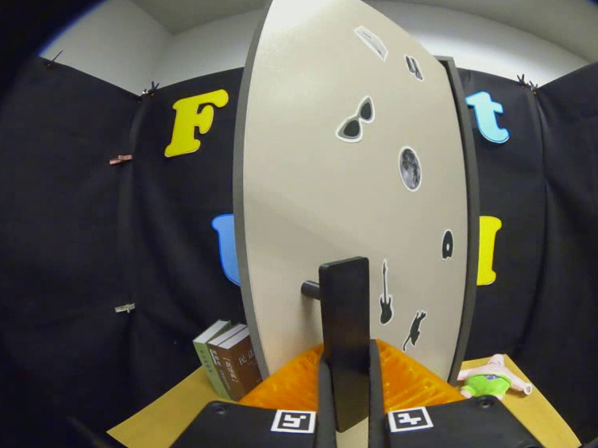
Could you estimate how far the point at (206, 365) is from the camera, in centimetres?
I'd say 14.8 centimetres.
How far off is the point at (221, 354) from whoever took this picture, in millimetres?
140 millimetres or so.
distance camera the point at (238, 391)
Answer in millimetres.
Around 143 millimetres.
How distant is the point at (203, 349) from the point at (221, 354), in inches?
About 0.6 inches, straight-line.
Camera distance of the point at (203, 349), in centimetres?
Roughly 14.5 centimetres from the viewpoint.
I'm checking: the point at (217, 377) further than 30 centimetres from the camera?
No
